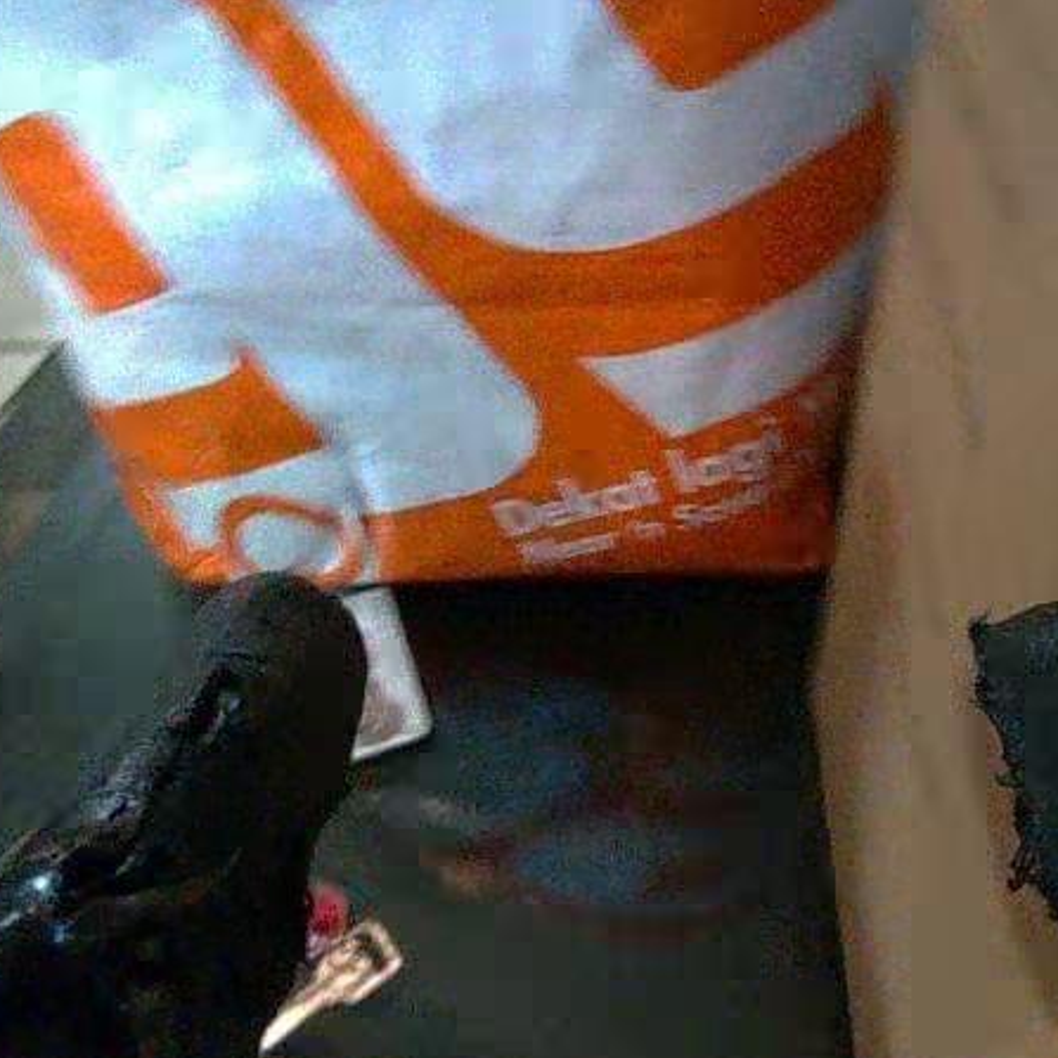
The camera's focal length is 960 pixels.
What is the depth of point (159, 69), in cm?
23.3
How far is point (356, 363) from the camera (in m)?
0.272
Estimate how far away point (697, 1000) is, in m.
0.262
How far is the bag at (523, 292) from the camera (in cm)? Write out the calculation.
Real size ~ 23.2 cm
Opposite edges: (41, 292), (865, 292)
Size in pixels = 865 - 41 = 824 px
Distance = focal length * real size / size in pixels = 960 * 23.2 / 824 = 27.0 cm
